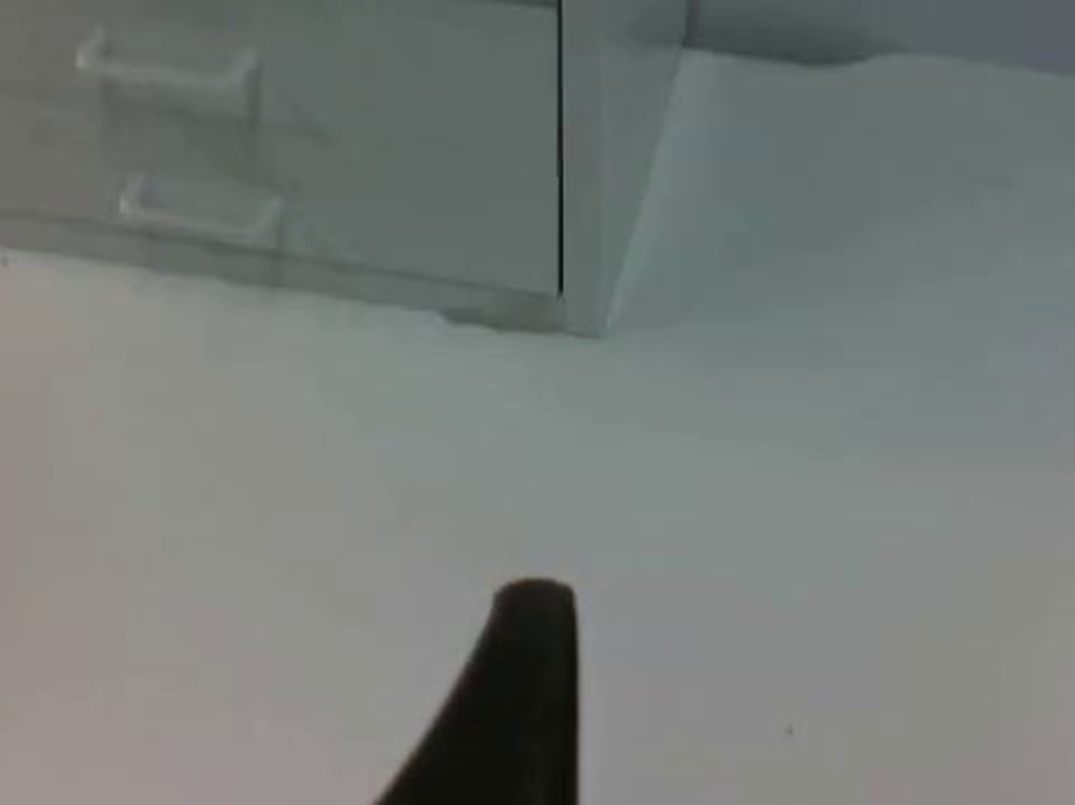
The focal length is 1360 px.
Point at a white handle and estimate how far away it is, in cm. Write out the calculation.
Location: (239, 216)
Endpoints: (120, 200), (280, 223)
Size in pixels = √((280 − 120)² + (223 − 200)²) = 162 px
Actual size ≈ 7.3 cm
Depth = focal length × actual size / size in pixels = 1360 × 7.3 / 162 = 61.3 cm
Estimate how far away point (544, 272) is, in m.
0.59
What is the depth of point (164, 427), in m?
0.58
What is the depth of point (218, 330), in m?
0.62
